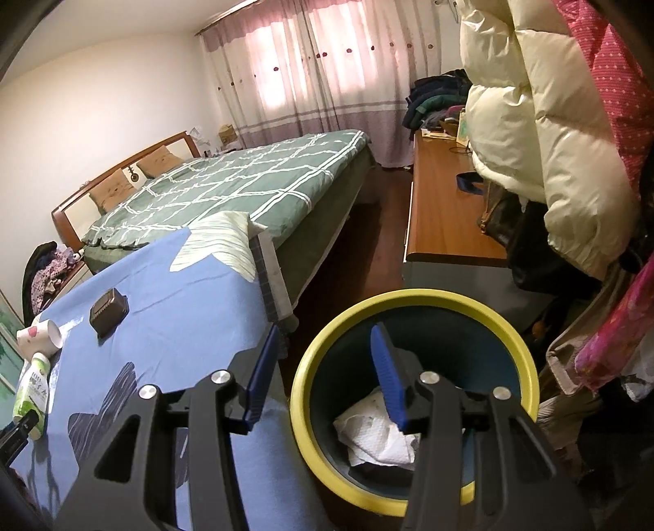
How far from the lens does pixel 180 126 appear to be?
7.705 ft

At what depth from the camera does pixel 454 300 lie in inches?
9.59

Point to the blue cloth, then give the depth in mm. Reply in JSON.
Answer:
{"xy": [183, 306], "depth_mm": 246}

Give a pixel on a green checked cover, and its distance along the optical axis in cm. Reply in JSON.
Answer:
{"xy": [229, 188], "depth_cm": 123.5}

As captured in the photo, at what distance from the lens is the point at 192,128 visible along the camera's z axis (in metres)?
2.51

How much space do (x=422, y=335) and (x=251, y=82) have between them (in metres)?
3.38

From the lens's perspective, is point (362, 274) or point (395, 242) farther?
point (395, 242)

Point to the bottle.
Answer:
[32,388]

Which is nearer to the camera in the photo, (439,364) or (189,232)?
(439,364)

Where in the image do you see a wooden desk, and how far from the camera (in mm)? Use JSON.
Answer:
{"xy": [441, 220], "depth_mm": 594}

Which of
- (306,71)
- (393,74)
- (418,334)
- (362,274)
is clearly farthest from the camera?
(306,71)

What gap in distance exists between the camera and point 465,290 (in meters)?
0.51

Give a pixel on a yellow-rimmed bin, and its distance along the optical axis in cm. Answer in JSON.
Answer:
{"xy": [408, 295], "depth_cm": 26.3}

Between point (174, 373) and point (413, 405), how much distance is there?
203 millimetres

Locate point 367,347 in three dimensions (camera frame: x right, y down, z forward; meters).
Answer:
(0.050, 0.092, 0.282)

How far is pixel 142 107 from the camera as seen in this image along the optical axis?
1.78m

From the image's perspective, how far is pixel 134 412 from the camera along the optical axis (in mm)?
49

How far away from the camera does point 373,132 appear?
2.41m

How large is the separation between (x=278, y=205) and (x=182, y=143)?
2.50 meters

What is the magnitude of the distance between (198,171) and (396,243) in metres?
1.88

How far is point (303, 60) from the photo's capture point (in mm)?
2097

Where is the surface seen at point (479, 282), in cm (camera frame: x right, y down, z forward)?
(34.5, 3.0, 48.2)
